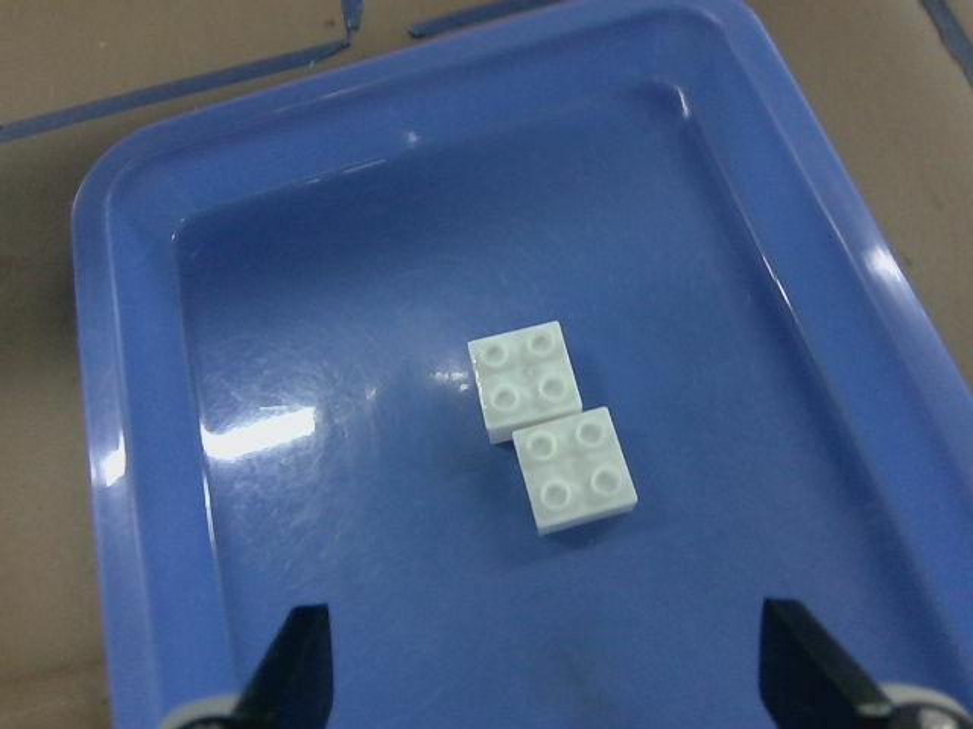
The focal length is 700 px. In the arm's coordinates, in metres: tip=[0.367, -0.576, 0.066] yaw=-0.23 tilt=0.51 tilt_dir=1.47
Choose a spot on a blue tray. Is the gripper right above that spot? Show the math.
Blue tray: pixel (616, 170)
Spot straight below the gripper: (546, 636)
Gap right in the picture ≈ 0.036 m
Gap up in the picture ≈ 0.172 m
Picture right, in the arm's axes = (cos(yaw), sin(yaw)) = (cos(-0.23), sin(-0.23)) = (0.974, -0.228)
Picture up, in the arm's axes = (-sin(yaw), cos(yaw)) = (0.228, 0.974)
Move = gap right * picture right + gap up * picture up = 0.036 * (0.974, -0.228) + 0.172 * (0.228, 0.974) = (0.074, 0.159) m
New position = tip + move = (0.367, -0.576) + (0.074, 0.159) = (0.441, -0.417) m
Distance to move = sqrt(0.074^2 + 0.159^2) = 0.175 m
Lined up (within 0.02 m)? 0.175 >= 0.02, so no
